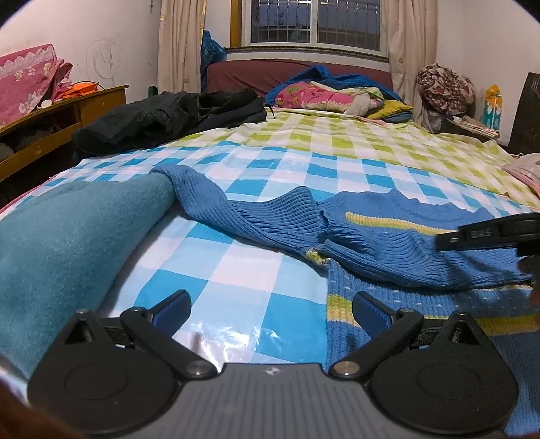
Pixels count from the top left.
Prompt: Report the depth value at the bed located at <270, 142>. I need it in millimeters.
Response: 594 millimeters

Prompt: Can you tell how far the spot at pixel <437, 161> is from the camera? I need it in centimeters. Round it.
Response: 58 centimeters

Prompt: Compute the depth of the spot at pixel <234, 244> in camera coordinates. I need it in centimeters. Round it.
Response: 26 centimeters

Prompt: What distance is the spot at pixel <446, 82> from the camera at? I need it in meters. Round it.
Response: 1.25 meters

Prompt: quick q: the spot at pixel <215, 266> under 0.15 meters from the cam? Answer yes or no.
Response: no

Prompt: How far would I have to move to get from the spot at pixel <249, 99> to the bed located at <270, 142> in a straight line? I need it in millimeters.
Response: 349 millimeters

